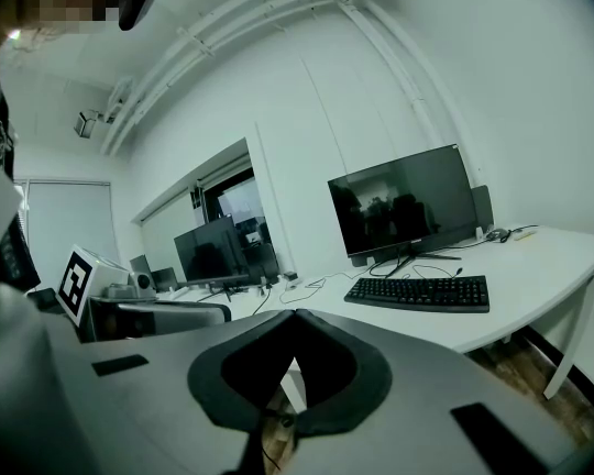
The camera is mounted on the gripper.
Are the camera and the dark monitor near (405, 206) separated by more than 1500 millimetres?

no

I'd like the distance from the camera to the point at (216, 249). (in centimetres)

~93 centimetres

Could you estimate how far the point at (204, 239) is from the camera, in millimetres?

~964 millimetres

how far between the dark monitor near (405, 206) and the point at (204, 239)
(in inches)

~43 inches

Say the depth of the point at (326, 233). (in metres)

~0.98 metres

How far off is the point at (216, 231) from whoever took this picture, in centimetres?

~91 centimetres

